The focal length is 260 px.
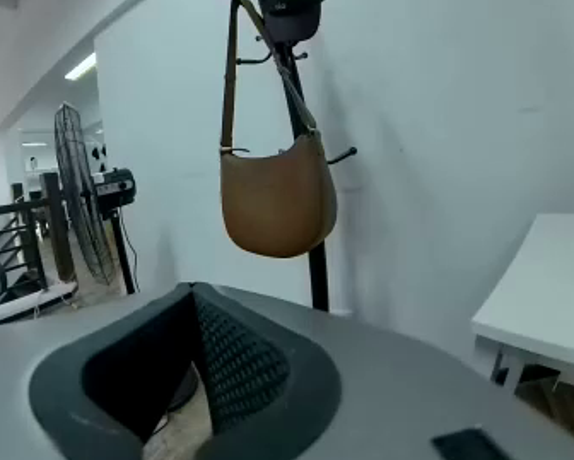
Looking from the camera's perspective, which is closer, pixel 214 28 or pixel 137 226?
pixel 214 28

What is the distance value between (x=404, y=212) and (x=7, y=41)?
4481mm

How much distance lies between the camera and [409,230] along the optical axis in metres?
0.968

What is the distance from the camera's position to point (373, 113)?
0.879 m

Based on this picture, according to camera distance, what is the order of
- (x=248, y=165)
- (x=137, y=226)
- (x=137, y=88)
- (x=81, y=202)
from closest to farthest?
1. (x=248, y=165)
2. (x=81, y=202)
3. (x=137, y=88)
4. (x=137, y=226)

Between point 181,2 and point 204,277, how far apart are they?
144.1cm

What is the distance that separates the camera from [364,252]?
1.037 meters

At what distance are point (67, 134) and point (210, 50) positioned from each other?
2.424ft

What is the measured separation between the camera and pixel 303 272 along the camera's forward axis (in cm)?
113.1

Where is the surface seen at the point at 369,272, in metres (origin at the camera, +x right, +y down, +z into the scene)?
(0.314, 0.164, 1.053)

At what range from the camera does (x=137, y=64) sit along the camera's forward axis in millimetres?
1059

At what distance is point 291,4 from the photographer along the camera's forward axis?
46.8 cm

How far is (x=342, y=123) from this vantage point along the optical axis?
0.917 meters

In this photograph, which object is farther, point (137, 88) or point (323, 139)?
point (137, 88)

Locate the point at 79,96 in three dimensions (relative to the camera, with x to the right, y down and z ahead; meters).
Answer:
(-2.251, -1.415, 1.959)

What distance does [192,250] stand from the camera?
1284 millimetres

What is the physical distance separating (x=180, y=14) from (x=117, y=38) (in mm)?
546

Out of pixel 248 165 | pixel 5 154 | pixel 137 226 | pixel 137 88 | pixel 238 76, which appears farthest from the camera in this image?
pixel 5 154

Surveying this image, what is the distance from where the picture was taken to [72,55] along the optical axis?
1205mm

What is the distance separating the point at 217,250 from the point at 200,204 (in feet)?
0.777

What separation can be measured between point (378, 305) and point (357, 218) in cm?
35.5

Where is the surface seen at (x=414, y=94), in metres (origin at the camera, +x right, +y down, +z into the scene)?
(0.462, -0.420, 0.824)

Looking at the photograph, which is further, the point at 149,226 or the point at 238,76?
the point at 149,226
